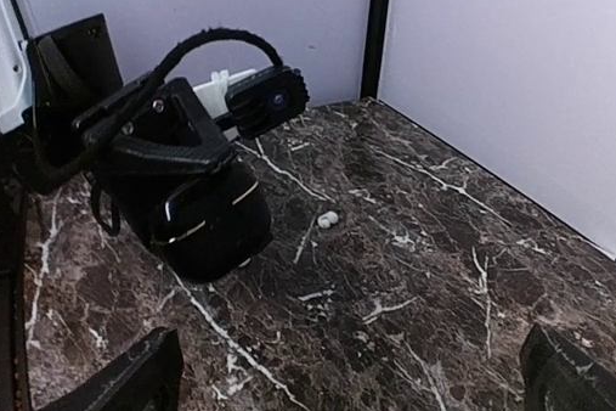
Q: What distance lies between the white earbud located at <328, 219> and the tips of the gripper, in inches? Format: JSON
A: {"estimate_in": 17.4}
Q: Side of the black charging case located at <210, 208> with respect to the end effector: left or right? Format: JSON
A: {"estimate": "left"}
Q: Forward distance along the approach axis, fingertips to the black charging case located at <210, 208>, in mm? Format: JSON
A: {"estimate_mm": 72}
